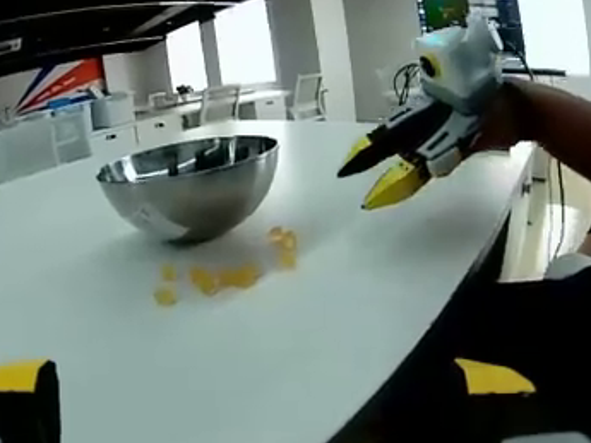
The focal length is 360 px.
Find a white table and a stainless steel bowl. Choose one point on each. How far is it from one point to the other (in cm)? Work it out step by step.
White table: pixel (122, 358), depth: about 21.6 cm
Stainless steel bowl: pixel (189, 185), depth: about 30.5 cm
Gap in the image plane: about 12.3 cm
Depth gap = 30.5 - 21.6 = 8.9 cm
Straight-line distance = sqrt(gap in the image plane^2 + depth gap^2) = sqrt(12.3^2 + 8.9^2) = 15.2 cm
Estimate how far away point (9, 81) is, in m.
5.77
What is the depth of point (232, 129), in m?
1.26
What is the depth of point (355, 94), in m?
5.12
